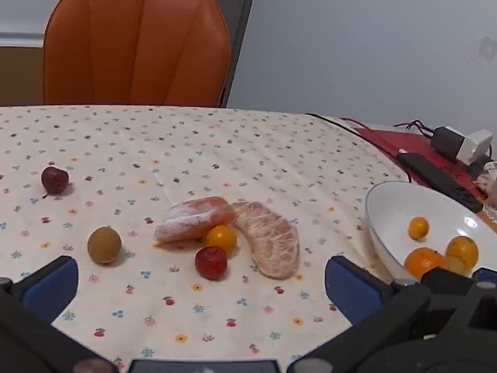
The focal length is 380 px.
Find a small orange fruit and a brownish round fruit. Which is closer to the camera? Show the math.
Small orange fruit: pixel (221, 238), depth: about 29.3 cm
Brownish round fruit: pixel (103, 245), depth: about 26.1 cm
Compare the depths: 26.1 < 29.3
Closer to the camera: brownish round fruit
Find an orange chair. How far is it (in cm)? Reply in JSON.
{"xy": [135, 42], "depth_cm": 95.9}
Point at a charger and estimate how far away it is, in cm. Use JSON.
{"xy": [461, 142], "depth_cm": 59.8}
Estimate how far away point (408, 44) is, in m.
1.01
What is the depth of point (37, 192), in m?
0.32
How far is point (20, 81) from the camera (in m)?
1.56
